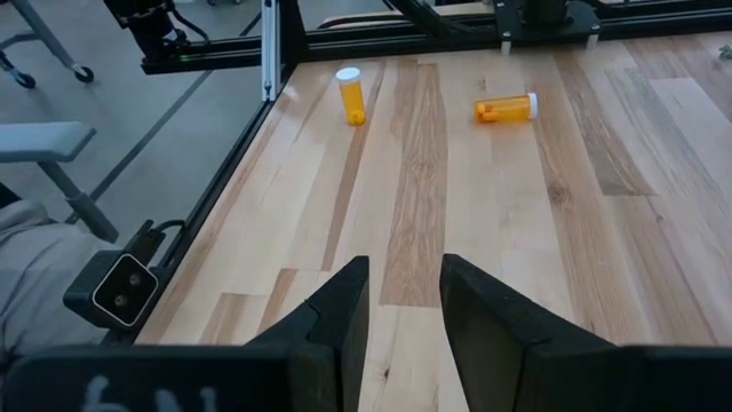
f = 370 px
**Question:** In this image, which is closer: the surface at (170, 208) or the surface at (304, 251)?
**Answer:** The surface at (304, 251)

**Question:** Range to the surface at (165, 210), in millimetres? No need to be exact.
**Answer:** Roughly 1626 mm

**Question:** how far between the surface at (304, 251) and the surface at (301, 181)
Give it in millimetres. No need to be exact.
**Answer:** Roughly 94 mm

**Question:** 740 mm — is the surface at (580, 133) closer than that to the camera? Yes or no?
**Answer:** Yes

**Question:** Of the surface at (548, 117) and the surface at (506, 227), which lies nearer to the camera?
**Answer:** The surface at (506, 227)

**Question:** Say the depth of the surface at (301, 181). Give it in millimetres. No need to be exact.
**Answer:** Roughly 390 mm

